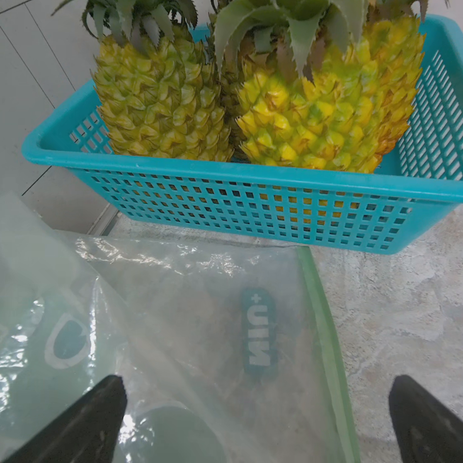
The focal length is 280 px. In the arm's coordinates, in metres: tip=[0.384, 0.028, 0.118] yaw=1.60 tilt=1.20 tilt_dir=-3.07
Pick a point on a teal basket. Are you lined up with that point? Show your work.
Teal basket: pixel (259, 176)
Going straight down, the gripper lands at: (276, 430)
Error right in the picture: about 0.000 m
Error up in the picture: about 0.103 m
Picture right, in the arm's axes = (cos(yaw), sin(yaw)) = (cos(1.60), sin(1.60)) = (-0.029, 1.000)
Picture up, in the arm's axes = (-sin(yaw), cos(yaw)) = (-1.000, -0.029)
Move = error right * picture right + error up * picture up = 0.000 * (-0.029, 1.000) + 0.103 * (-1.000, -0.029) = (-0.103, -0.003) m
Target = tip + move = (0.384, 0.028) + (-0.103, -0.003) = (0.281, 0.025) m
Distance to move = sqrt((-0.103)^2 + (-0.003)^2) = 0.103 m
Lined up (within 0.02 m)? 0.103 >= 0.02, so no
